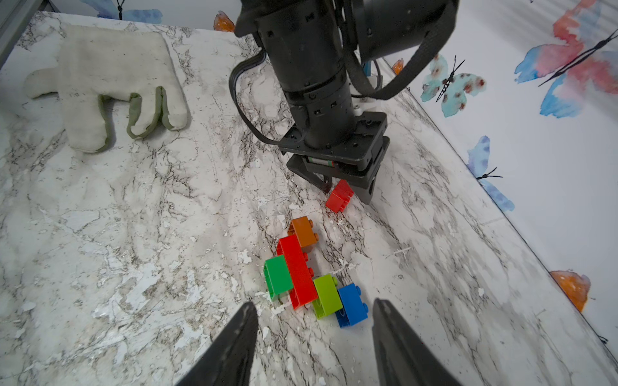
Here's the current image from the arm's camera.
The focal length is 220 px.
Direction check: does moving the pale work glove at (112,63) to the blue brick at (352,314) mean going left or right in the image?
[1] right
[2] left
1

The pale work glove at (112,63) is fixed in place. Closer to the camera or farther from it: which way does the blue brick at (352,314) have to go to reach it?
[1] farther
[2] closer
1

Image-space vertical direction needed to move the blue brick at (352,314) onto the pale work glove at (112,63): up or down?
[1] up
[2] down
1

